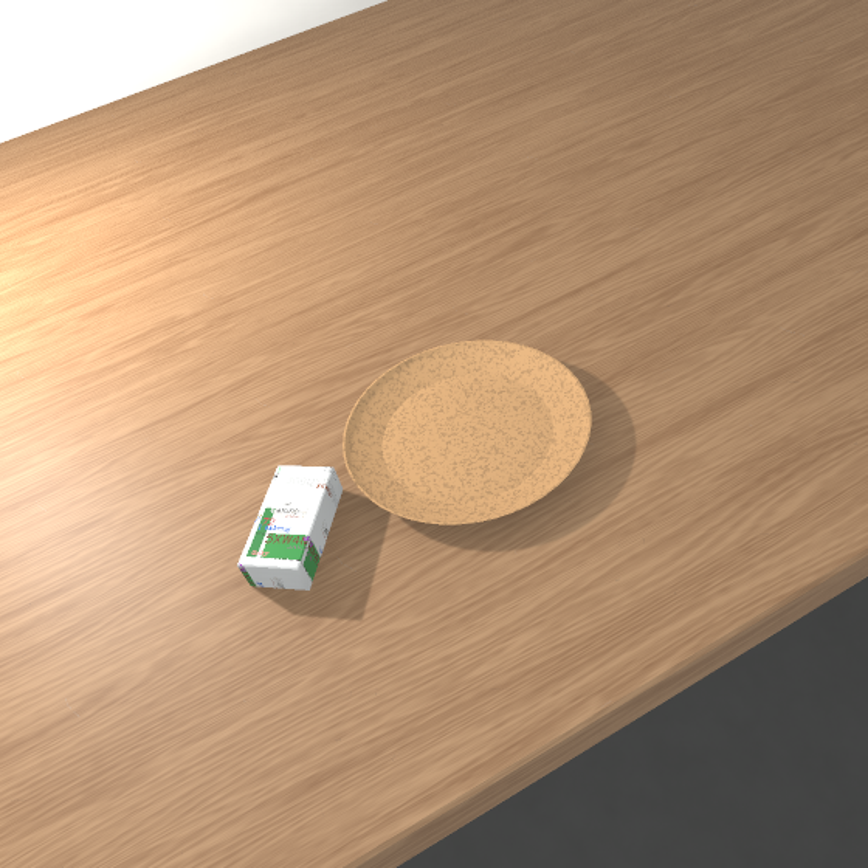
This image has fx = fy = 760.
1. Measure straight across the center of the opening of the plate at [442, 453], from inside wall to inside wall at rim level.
Approximately 14.7cm
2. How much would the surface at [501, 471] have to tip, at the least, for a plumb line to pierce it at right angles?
Approximately 0°
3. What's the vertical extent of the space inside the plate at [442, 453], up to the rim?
Approximately 1.0cm
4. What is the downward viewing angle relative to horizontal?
Approximately 46°
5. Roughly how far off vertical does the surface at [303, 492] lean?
Approximately 90°
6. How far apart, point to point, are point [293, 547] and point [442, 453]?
Approximately 10.7cm
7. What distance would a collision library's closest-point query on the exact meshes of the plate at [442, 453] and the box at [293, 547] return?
Approximately 0.7cm
